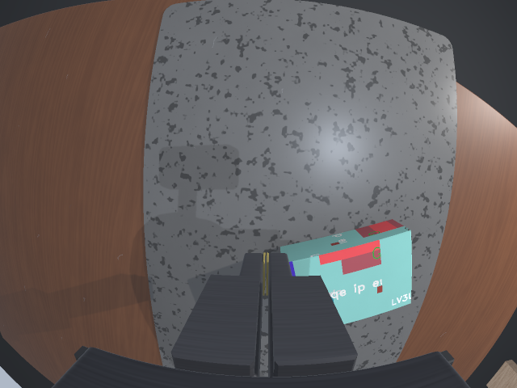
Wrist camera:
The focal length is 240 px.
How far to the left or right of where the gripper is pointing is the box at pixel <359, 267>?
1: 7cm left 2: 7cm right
2
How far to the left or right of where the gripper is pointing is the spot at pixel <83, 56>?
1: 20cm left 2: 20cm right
1
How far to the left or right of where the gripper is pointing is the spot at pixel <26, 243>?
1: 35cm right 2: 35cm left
2
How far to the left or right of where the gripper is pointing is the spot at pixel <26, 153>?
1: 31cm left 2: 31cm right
1
